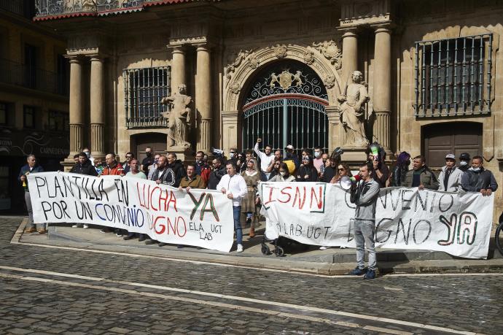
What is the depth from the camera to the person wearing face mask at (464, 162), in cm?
1189.1
